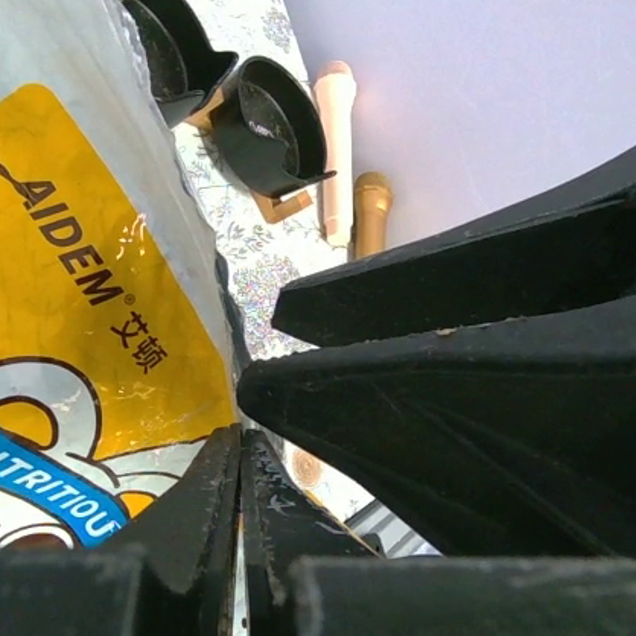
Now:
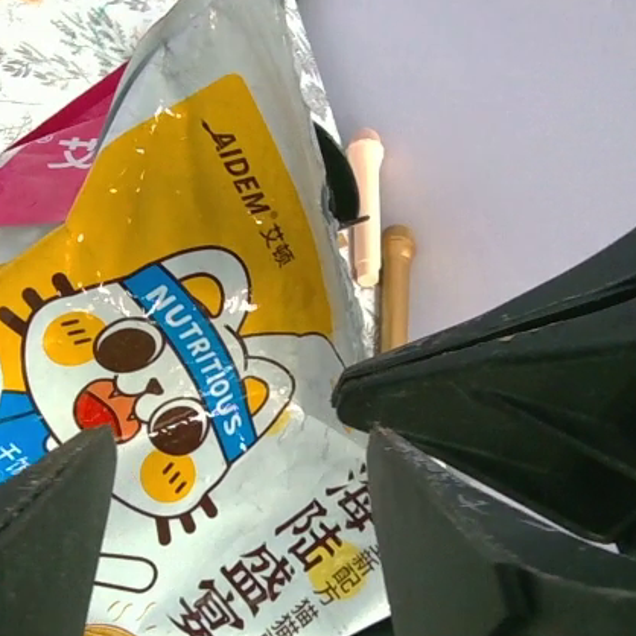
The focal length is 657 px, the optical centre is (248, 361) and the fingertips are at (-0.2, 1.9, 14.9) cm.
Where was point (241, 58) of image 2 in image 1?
[41, 57]
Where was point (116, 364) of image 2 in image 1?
out of view
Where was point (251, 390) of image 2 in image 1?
[133, 503]
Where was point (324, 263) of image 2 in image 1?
[221, 346]
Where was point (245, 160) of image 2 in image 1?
[74, 221]
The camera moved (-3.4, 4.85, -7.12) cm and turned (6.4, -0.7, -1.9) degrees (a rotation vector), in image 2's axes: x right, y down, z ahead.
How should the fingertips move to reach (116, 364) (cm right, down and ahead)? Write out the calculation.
Match in image 1: out of view, so can't triangulate
Depth ≈ 24.0 cm
Right of the camera = (x - centre x) * depth / focal length = (116 - 248) * 24.0 / 657 = -4.8 cm
Down from the camera = (y - centre y) * depth / focal length = (364 - 361) * 24.0 / 657 = 0.1 cm
Offset = (right, down, depth) - fingertips = (-4.8, 0.1, 24.0) - (-0.2, 1.9, 14.9) = (-4.6, -1.8, 9.1) cm
Between the fingers? no
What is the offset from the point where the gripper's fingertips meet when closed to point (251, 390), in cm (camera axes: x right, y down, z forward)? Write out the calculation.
Match in image 1: (133, 503)
Lens distortion: small
Without the rotation = (133, 503) rotated by (-6.4, 0.7, 1.9) degrees = (132, 578)
Shift in y = 578 - 390 = 188 px
Pixels from centre = 578 - 361 = 217 px
Depth = (focal length * move down - pixels from centre * move ahead) / shift = (657 * 4.85 - 217 * (-7.12)) / 188 = (3186.45 - (-1545.04)) / 188 = 4731.49 / 188 = 25.2 cm
Right of the camera = (x - centre x) * depth / focal length = (251 - 248) * 25.2 / 657 = 0.1 cm
Down from the camera = (y - centre y) * depth / focal length = (390 - 361) * 25.2 / 657 = 1.1 cm
Offset = (right, down, depth) - fingertips = (0.1, 1.1, 25.2) - (-0.2, 1.9, 14.9) = (0.3, -0.8, 10.3) cm
Between the fingers? no
